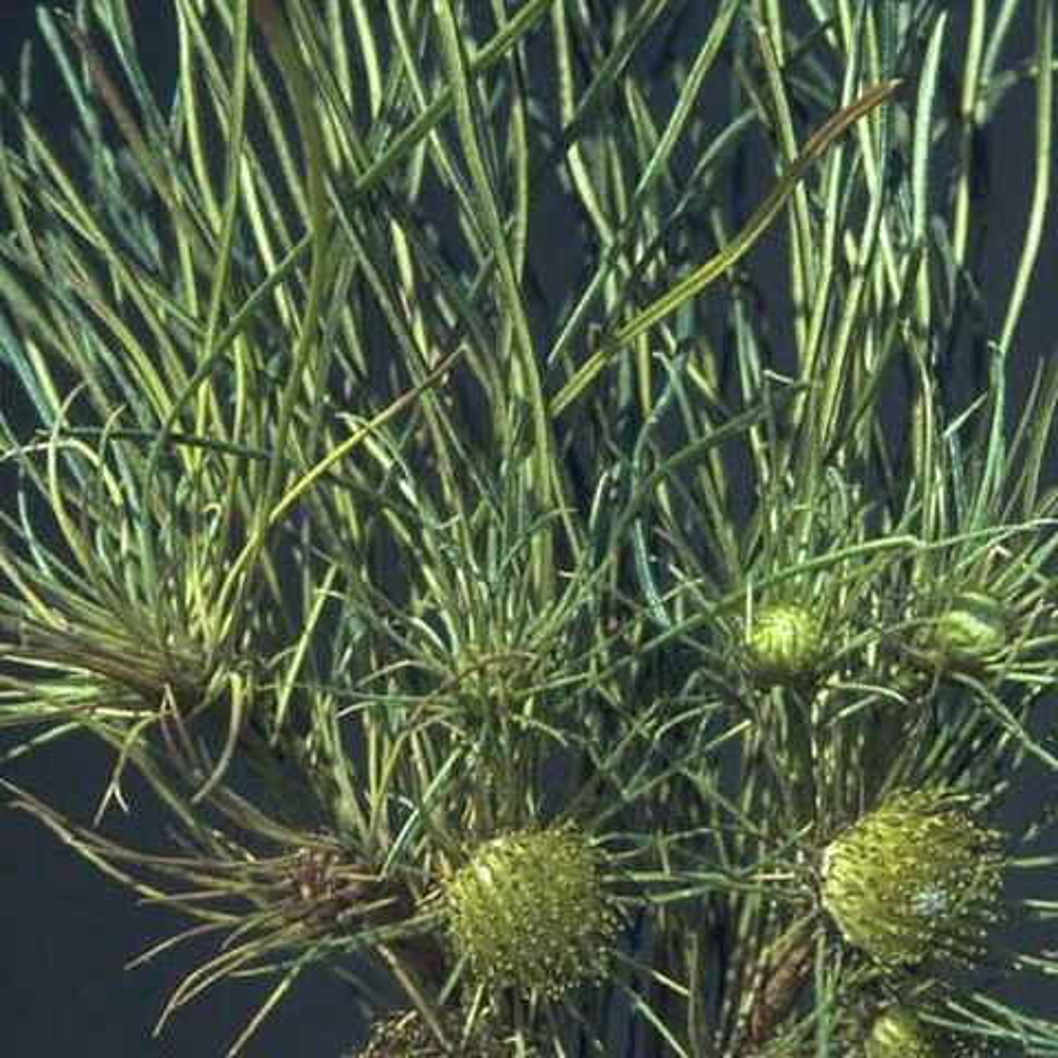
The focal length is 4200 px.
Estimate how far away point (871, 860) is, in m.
0.700
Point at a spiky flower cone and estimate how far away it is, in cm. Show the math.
Pixel: (913, 880)
Edges: (829, 911), (997, 847)
Size in the image = sqrt((997 - 829)^2 + (911 - 847)^2) = 180 px
Real size: about 3.0 cm
Depth = focal length * real size / size in the image = 4200 * 3.0 / 180 = 70.0 cm
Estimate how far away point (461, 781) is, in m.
0.723
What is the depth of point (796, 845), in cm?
70.9
